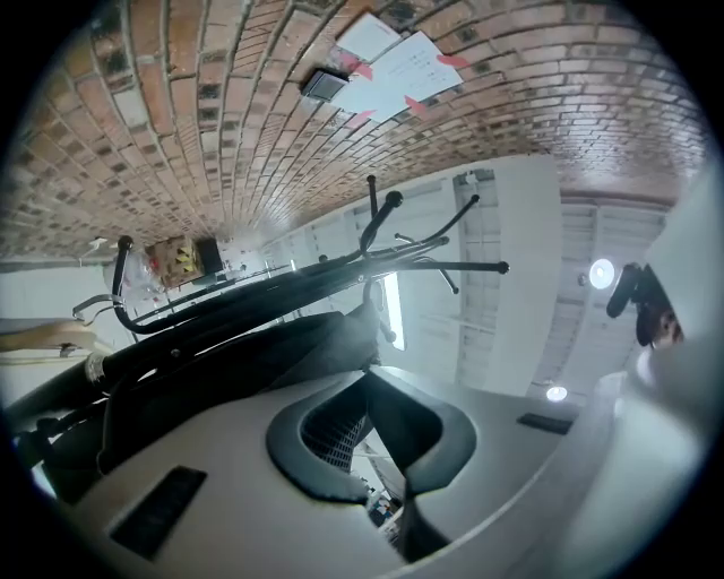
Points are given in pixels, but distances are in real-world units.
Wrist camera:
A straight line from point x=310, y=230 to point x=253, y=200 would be 260 cm long.
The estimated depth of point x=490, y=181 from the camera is 110 cm.
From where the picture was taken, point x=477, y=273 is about 145 cm away.
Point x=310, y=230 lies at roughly 344 cm from the camera.
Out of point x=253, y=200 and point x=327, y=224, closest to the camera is point x=253, y=200.
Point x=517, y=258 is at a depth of 88 cm.
